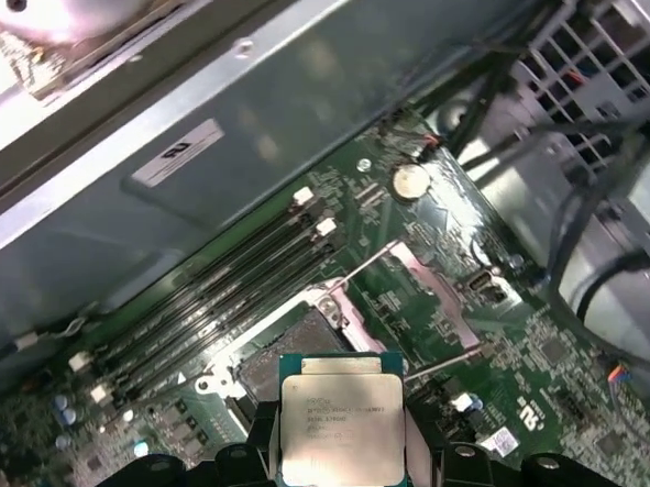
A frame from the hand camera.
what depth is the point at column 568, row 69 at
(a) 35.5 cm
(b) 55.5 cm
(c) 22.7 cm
(c)
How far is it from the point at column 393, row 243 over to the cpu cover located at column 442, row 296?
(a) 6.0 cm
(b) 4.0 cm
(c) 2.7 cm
(b)
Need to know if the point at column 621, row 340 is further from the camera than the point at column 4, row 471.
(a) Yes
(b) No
(a)
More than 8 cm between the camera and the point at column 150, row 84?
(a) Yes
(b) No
(a)
